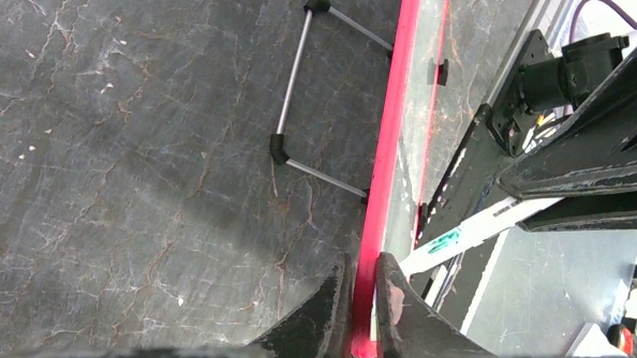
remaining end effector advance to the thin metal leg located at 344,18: 32.7 cm.
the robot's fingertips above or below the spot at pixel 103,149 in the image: Below.
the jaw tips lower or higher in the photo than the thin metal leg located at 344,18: Lower.
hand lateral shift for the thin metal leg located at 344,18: 1.9 cm left.
